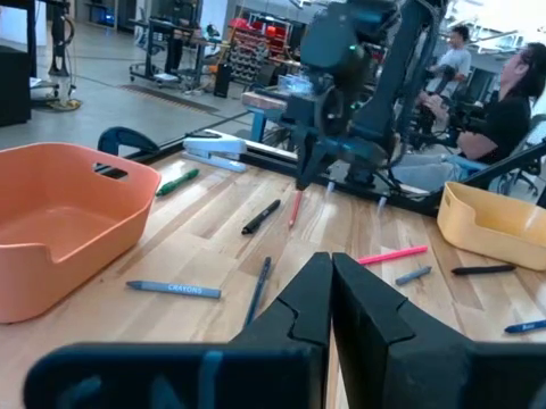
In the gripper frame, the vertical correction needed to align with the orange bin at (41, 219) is 9.4 centimeters down.
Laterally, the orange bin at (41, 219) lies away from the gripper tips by 29.8 centimeters left.
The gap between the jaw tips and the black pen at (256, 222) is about 42.2 centimeters.
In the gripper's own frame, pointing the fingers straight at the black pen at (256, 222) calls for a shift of 7.7 centimeters left and 14.3 centimeters down.
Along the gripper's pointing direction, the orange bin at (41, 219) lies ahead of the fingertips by 27.4 centimeters.
